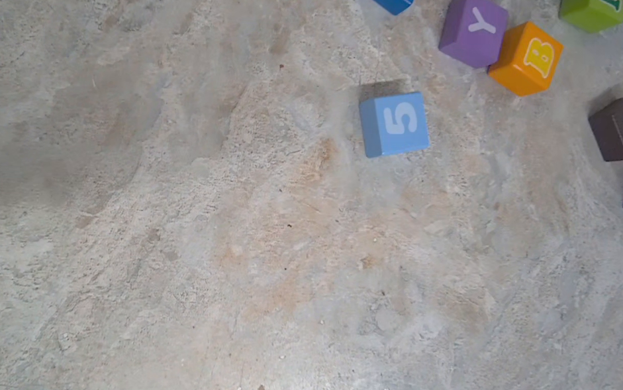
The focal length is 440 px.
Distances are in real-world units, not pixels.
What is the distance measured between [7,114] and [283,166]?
5.37 inches

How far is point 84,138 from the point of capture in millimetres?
192

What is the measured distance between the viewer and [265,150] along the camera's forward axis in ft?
0.76

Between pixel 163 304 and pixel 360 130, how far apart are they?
5.41 inches

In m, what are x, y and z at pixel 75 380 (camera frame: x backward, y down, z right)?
(-0.190, 0.081, -0.110)

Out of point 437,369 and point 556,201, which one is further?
point 556,201

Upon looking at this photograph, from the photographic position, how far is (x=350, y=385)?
253mm

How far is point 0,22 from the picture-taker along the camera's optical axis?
0.577ft

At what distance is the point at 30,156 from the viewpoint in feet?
0.60

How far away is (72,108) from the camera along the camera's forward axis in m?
0.19

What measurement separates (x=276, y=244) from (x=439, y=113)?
12.3cm

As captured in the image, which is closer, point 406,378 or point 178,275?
point 178,275

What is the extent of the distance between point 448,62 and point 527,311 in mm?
149

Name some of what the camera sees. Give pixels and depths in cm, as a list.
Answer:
- table [151,250]: 20.6 cm

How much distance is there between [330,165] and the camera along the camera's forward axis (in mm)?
249

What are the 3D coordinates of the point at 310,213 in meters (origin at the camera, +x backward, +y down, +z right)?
(-0.244, 0.009, -0.003)

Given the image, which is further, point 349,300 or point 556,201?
point 556,201

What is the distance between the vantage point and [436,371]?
0.28 meters
